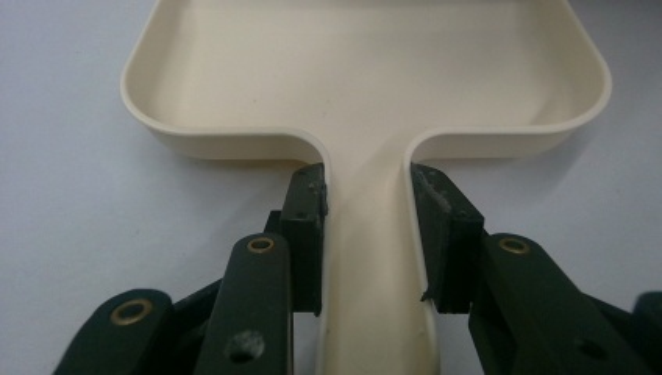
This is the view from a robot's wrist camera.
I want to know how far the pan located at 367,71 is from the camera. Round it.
Maybe 5 inches.
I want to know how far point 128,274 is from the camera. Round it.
Maybe 5 inches.
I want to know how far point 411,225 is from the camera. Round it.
Maybe 3 inches.
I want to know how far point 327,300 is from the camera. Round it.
Maybe 3 inches.
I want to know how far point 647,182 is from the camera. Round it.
Maybe 5 inches.
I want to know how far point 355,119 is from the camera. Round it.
Maybe 5 inches.
